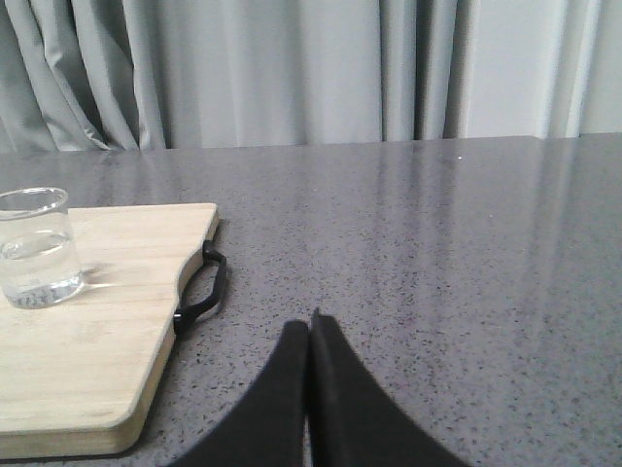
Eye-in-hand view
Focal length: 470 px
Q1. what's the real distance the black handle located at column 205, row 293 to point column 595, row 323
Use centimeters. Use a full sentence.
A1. The distance of the black handle located at column 205, row 293 from point column 595, row 323 is about 24.9 cm.

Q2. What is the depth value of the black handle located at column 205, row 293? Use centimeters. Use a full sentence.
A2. The camera sees the black handle located at column 205, row 293 at a depth of 33.3 cm.

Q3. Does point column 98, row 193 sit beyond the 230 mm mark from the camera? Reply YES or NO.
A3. YES.

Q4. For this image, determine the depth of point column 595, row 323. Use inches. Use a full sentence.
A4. Point column 595, row 323 appears at a camera distance of 11.4 in.

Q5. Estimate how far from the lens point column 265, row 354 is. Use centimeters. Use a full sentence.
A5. Relative to the camera, point column 265, row 354 sits at a depth of 26.8 cm.

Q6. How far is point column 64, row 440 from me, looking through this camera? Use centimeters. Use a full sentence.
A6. In this image, the depth of point column 64, row 440 is roughly 20.0 cm.

